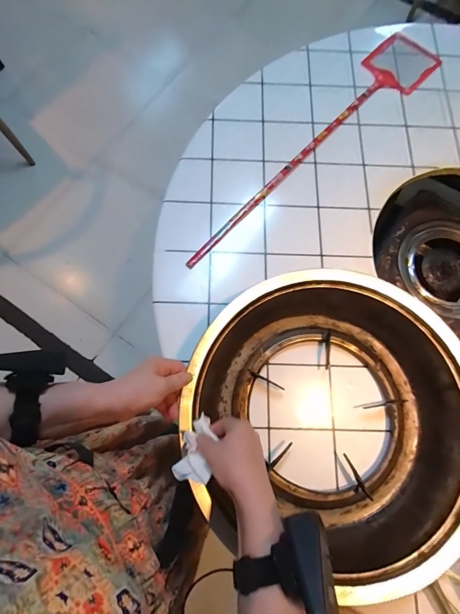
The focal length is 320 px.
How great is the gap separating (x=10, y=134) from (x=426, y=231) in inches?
63.50

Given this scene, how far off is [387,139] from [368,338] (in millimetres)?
424

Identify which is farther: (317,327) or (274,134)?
(274,134)

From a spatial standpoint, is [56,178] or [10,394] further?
[56,178]

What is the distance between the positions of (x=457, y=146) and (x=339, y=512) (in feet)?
2.392

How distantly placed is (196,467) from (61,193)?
5.243ft

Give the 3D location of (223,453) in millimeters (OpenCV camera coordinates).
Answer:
(-7, 167, 362)

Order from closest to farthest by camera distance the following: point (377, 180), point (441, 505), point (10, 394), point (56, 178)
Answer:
point (10, 394)
point (441, 505)
point (377, 180)
point (56, 178)

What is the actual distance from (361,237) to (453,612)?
21.74 inches

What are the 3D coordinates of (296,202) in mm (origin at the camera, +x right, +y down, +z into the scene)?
(126, -199, 603)

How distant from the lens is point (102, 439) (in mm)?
439

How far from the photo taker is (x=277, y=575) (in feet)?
0.878

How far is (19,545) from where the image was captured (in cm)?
20.5

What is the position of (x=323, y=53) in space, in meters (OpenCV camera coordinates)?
(0.209, -0.568, 0.709)

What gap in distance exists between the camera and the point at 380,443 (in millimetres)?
491

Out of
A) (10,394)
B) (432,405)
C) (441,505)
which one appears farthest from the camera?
(432,405)

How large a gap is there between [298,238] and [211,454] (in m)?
0.398

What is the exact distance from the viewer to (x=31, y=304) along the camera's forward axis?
155.5 centimetres

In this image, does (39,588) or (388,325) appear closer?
(39,588)

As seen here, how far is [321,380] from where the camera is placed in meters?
0.523

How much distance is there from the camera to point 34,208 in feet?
5.033

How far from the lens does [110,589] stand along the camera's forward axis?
208 millimetres

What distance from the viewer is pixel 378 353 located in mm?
533
